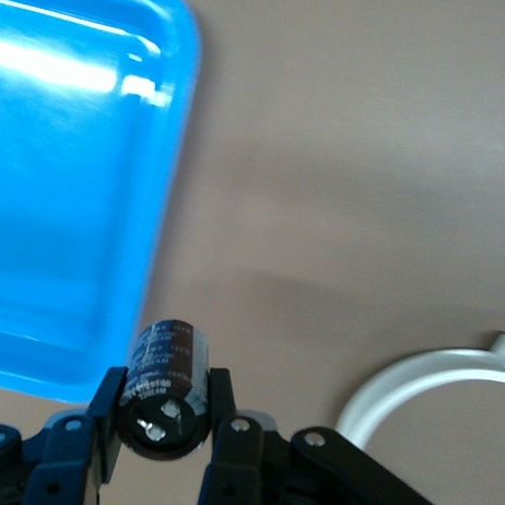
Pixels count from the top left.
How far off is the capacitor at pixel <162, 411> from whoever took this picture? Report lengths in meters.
The depth is 0.128 m.

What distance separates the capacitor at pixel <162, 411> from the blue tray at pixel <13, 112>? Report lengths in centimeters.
Roughly 21.3 cm.

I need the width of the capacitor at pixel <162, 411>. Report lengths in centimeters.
That'd be about 2.6 cm.

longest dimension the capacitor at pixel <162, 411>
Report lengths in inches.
I'd put the capacitor at pixel <162, 411> at 2.0 in.

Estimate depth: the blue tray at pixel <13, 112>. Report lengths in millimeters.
Roughly 260 mm.

